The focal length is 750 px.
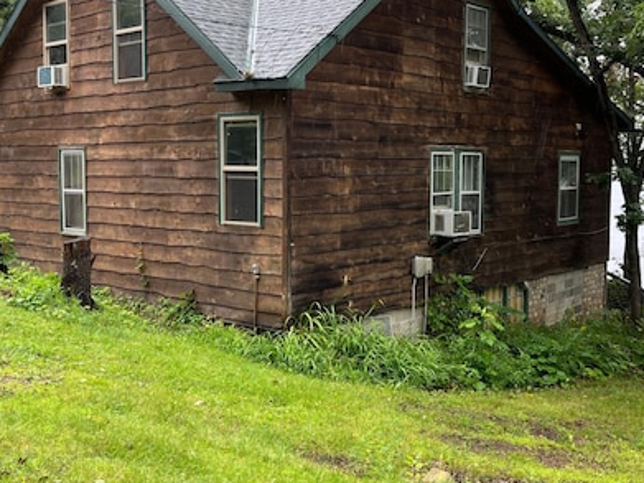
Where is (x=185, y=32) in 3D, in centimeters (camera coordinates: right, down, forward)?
(-198, -303, 1069)

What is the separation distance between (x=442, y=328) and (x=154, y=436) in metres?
7.30

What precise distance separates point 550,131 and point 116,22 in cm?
898

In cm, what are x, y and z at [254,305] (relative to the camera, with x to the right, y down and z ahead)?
(-92, 87, 1025)

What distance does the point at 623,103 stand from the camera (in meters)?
21.9

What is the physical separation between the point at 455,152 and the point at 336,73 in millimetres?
3334

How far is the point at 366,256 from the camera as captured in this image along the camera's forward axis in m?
11.1

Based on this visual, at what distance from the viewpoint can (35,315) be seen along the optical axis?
983 centimetres

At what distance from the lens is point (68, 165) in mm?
13129

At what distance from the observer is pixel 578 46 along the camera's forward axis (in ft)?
54.0

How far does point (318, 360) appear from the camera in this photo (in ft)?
30.9

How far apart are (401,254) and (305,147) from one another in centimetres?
275

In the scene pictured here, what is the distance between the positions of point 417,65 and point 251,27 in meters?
2.76

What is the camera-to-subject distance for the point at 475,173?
13478 millimetres

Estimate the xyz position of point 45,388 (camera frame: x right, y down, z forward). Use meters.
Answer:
(-2.46, 1.30, 6.65)

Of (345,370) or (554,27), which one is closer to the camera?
(345,370)

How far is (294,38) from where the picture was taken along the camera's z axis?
10079 mm

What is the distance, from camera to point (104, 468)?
15.8ft

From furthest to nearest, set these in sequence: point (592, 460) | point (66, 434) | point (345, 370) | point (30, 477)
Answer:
point (345, 370) > point (592, 460) > point (66, 434) > point (30, 477)

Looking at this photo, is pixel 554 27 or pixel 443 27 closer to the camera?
pixel 443 27

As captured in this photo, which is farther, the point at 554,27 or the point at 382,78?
the point at 554,27

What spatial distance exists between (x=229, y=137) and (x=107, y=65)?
3118 mm

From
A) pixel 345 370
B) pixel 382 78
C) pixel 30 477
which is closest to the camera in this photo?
pixel 30 477
